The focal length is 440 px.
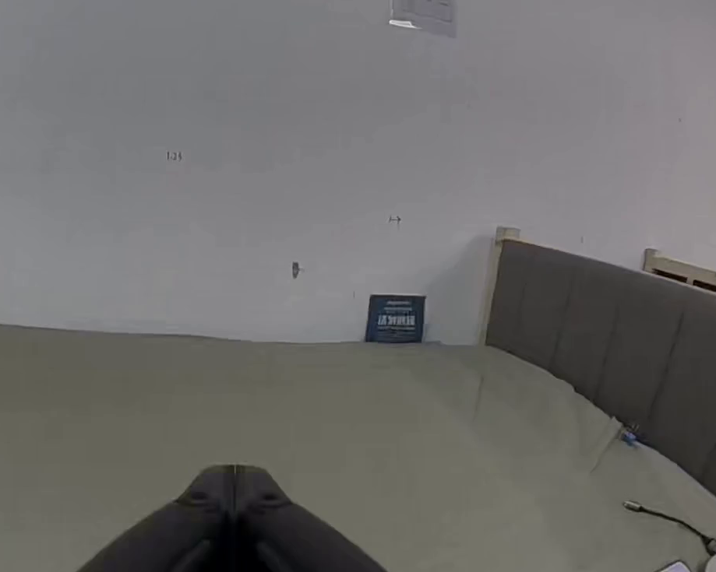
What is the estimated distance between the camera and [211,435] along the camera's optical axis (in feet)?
2.105

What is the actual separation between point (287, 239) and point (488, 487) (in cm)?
79.6

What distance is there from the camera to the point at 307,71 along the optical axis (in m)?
1.079

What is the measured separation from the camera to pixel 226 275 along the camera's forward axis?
44.40 inches

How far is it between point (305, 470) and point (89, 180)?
89.1 centimetres

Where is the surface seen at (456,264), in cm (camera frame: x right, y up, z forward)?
(29.7, 6.3, 132.8)

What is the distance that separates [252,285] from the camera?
115.5 centimetres

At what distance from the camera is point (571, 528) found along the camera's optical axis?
1.676 ft

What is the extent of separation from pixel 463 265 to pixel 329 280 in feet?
1.367

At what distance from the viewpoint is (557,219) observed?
141.3 cm

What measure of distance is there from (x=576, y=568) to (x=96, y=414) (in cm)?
73.5

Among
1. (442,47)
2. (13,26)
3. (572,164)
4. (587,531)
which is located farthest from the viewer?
(572,164)

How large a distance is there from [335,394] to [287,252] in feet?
1.477

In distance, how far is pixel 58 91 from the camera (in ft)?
2.898

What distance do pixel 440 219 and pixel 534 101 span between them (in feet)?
1.706

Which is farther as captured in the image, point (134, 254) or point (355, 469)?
point (134, 254)

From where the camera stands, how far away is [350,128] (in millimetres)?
1147

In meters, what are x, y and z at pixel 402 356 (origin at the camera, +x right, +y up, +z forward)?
(0.117, -0.178, 1.136)

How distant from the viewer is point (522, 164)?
133.1 cm

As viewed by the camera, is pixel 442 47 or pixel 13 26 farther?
pixel 442 47

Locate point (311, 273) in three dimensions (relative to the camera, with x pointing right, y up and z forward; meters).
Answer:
(-0.126, 0.034, 1.199)

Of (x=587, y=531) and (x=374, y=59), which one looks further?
(x=374, y=59)

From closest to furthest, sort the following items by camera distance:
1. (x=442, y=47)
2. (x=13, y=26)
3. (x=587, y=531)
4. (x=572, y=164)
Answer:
(x=587, y=531)
(x=13, y=26)
(x=442, y=47)
(x=572, y=164)
